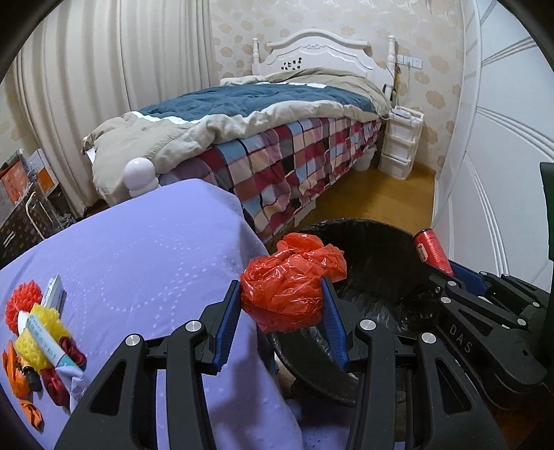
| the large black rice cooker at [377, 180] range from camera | no large black rice cooker in view |
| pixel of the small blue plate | can't see any small blue plate |
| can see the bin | yes |
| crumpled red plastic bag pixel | [289, 282] |
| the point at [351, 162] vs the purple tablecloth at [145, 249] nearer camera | the purple tablecloth at [145, 249] |
